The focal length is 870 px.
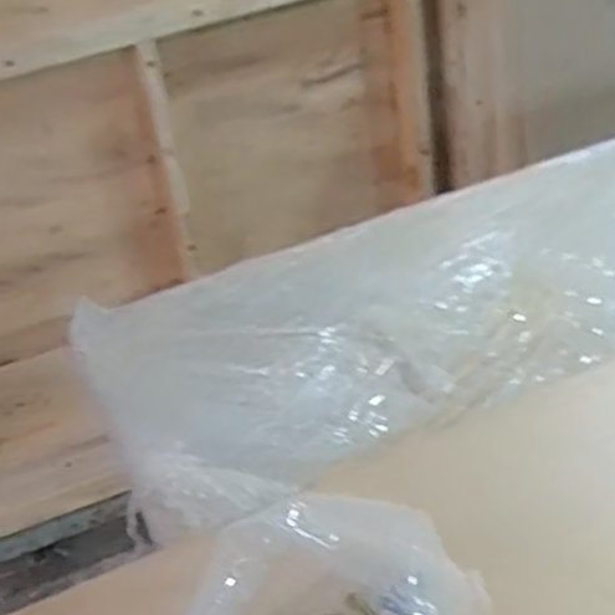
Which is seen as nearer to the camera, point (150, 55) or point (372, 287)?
point (372, 287)

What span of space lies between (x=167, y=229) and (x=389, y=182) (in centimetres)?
39.3

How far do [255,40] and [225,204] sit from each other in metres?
0.24

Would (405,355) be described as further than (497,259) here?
No

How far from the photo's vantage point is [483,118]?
5.171ft

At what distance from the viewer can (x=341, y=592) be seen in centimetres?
65.5

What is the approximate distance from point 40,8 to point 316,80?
1.449 feet

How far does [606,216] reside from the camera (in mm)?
1076

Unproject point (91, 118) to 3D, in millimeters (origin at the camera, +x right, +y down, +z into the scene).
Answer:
(-329, -279, 1355)

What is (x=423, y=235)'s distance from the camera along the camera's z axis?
3.504 feet

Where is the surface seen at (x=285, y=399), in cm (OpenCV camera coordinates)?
(-2.3, 9.2, 86.4)

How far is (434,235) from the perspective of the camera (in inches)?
42.10

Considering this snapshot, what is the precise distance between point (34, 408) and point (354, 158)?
67.3cm

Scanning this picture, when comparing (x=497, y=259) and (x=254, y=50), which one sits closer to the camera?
(x=497, y=259)

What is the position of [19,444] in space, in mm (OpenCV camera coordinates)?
(-468, 220, 1366)

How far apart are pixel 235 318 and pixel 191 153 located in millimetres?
515

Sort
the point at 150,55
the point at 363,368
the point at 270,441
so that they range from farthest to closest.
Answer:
the point at 150,55
the point at 363,368
the point at 270,441

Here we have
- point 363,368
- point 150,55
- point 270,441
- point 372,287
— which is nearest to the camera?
point 270,441

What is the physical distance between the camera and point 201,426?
82.2 centimetres

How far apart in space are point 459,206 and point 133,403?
49.7 cm

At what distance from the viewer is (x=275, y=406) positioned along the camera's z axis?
0.85 metres

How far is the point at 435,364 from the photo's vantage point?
904 mm

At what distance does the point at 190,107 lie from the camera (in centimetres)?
137.5
